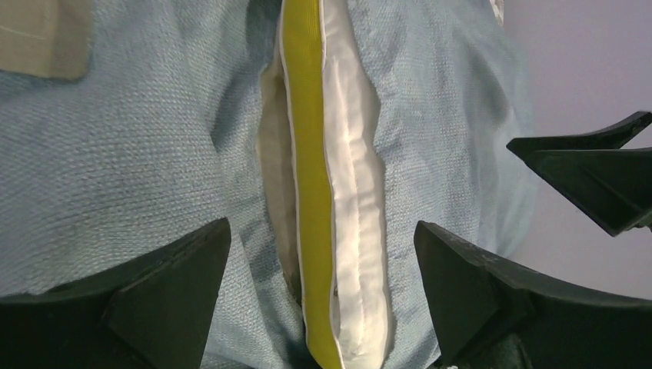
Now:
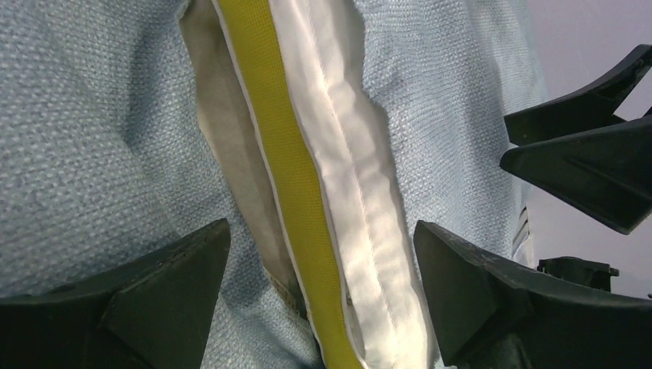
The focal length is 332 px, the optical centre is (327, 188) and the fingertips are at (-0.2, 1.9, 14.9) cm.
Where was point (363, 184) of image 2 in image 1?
[361, 209]
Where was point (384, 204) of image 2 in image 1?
[373, 226]
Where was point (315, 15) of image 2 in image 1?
[350, 94]
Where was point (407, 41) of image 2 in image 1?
[411, 116]
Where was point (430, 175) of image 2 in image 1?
[410, 213]
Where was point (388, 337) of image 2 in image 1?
[359, 324]
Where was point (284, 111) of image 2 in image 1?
[317, 149]
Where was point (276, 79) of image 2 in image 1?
[315, 126]
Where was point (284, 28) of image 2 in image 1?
[329, 98]
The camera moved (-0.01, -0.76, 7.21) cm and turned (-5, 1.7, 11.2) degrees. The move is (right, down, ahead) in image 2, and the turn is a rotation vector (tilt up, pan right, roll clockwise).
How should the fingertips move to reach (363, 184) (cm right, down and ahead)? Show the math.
Same point in image 1: (361, 209)
Lens distortion: small
With the camera's turn undone = (361, 209) rotated by (5, -1.7, -11.2) degrees = (352, 174)
Shift in x = 352 - 363 = -11 px
Pixels from centre = 352 - 327 = 25 px
Depth = (focal length × move right - pixels from centre × move ahead) / shift = (332 × (-0.01) - 25 × 7.21) / (-11) = (-3.32 - 180.25) / (-11) = -183.57 / (-11) = 16.7 cm
Right of the camera = (x - centre x) × depth / focal length = (363 - 327) × 16.7 / 332 = 1.8 cm
Down from the camera = (y - centre y) × depth / focal length = (184 - 188) × 16.7 / 332 = -0.2 cm
From the fingertips = (right, down, depth) - fingertips = (1.8, -0.2, 16.7) - (-0.2, 1.9, 14.9) = (2.0, -2.1, 1.8) cm
Would the fingertips close on that exact spot? no
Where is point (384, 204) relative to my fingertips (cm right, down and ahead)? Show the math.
Same point in image 1: (373, 226)
Lens distortion: small
With the camera's turn undone = (373, 226) rotated by (5, -1.7, -11.2) degrees = (366, 188)
Shift in x = 366 - 384 = -18 px
Pixels from centre = 366 - 327 = 39 px
Depth = (focal length × move right - pixels from centre × move ahead) / shift = (332 × (-0.01) - 39 × 7.21) / (-18) = (-3.32 - 281.19) / (-18) = -284.51 / (-18) = 15.8 cm
Right of the camera = (x - centre x) × depth / focal length = (384 - 327) × 15.8 / 332 = 2.7 cm
Down from the camera = (y - centre y) × depth / focal length = (204 - 188) × 15.8 / 332 = 0.8 cm
From the fingertips = (right, down, depth) - fingertips = (2.7, 0.8, 15.8) - (-0.2, 1.9, 14.9) = (2.9, -1.1, 0.9) cm
Would the fingertips close on that exact spot? maybe
